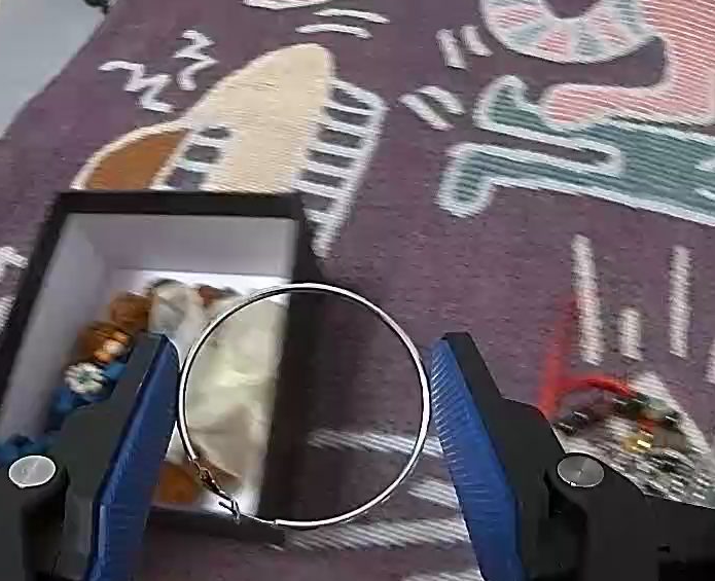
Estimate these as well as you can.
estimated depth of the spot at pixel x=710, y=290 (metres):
0.254
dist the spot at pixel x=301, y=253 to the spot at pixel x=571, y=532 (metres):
0.160
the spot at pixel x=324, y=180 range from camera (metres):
0.300
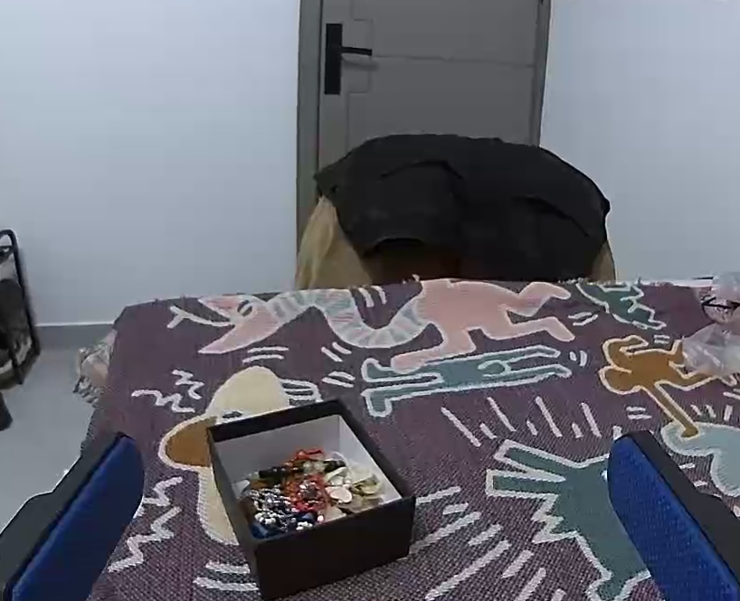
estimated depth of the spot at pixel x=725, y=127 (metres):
1.074
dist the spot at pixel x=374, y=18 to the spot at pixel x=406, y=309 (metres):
1.360
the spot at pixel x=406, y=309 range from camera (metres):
0.665
